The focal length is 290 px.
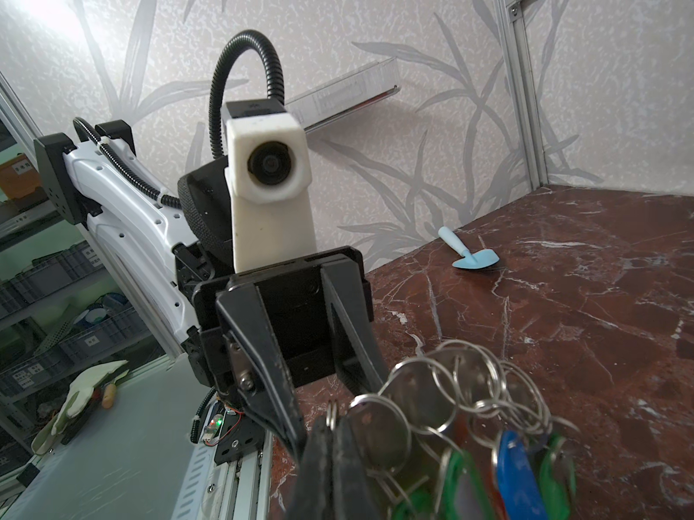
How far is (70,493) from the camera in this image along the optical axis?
43.6 cm

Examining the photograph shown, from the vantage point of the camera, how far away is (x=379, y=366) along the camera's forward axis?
0.381ft

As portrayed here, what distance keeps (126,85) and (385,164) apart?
58.6 centimetres

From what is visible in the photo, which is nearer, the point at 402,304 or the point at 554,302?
the point at 554,302

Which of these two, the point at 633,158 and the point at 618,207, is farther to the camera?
the point at 633,158

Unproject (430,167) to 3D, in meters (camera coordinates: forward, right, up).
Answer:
(0.754, 0.206, 0.219)

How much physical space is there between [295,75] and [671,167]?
27.92 inches

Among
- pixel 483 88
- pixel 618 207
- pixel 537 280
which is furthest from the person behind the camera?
pixel 483 88

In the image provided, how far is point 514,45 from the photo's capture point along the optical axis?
68.5 centimetres

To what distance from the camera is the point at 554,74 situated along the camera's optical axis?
0.653 meters

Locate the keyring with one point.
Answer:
(440, 391)

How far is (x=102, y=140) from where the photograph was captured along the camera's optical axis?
0.315 m

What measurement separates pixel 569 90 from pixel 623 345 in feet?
1.789

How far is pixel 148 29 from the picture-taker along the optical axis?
564 millimetres

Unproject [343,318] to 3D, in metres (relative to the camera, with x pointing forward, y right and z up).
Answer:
(0.139, -0.002, -0.026)

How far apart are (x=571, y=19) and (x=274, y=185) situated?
740 mm

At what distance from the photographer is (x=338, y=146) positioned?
0.699 meters

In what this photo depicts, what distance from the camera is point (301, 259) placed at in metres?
0.176
